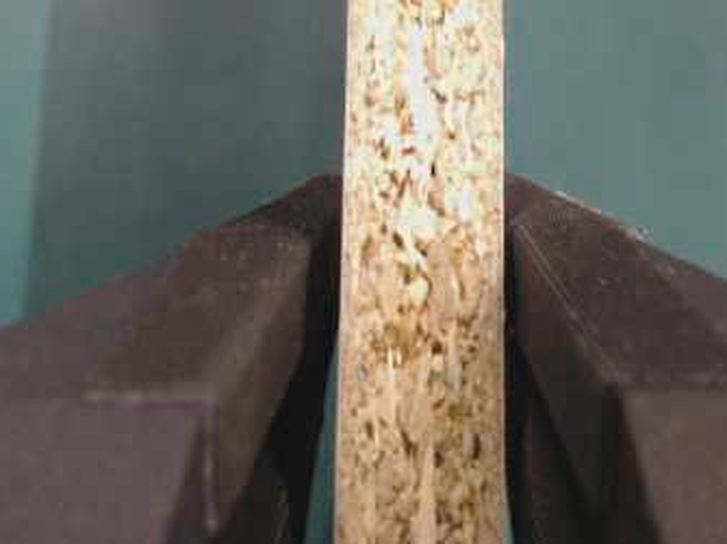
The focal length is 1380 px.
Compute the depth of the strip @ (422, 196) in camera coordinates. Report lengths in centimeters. approximately 14.1 centimeters
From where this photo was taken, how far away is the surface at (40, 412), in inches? approximately 3.3 inches
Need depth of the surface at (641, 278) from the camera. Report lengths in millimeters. approximately 114 millimeters
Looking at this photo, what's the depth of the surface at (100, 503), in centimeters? approximately 7.7 centimeters
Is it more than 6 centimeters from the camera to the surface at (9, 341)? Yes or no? yes
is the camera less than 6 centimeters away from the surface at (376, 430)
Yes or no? no
